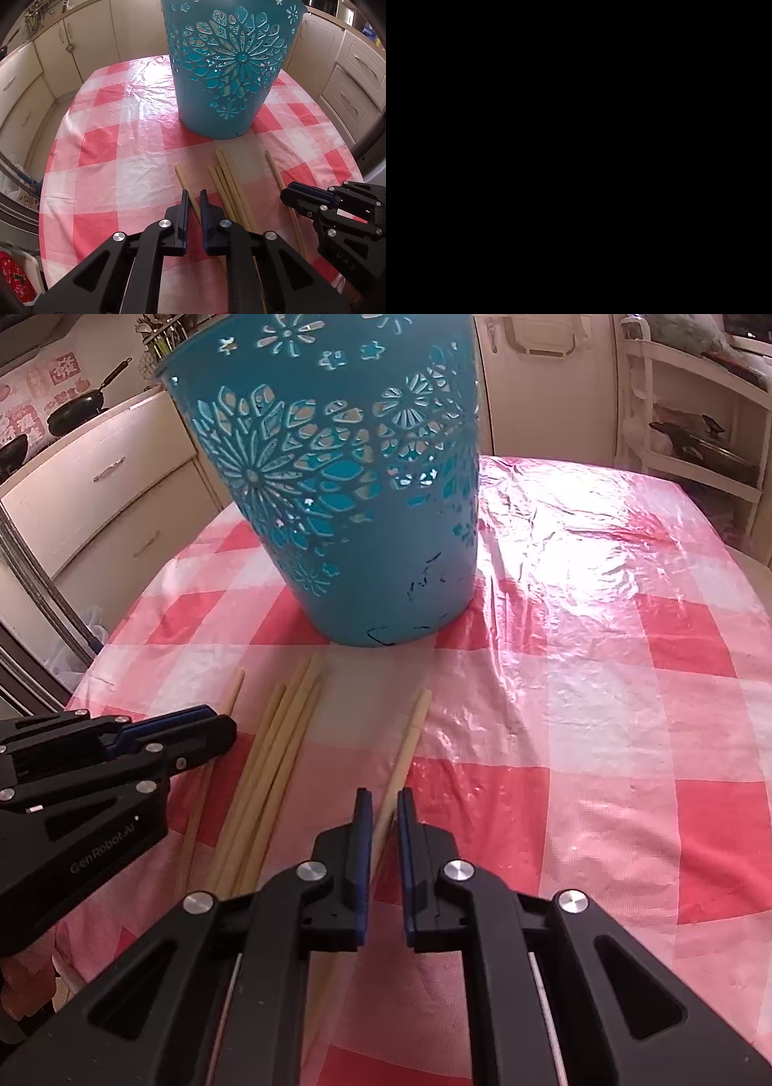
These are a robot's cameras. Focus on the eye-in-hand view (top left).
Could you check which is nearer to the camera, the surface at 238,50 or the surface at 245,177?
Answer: surface at 238,50
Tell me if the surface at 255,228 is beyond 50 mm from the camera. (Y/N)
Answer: Y.
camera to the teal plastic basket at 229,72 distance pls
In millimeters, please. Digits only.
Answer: 92
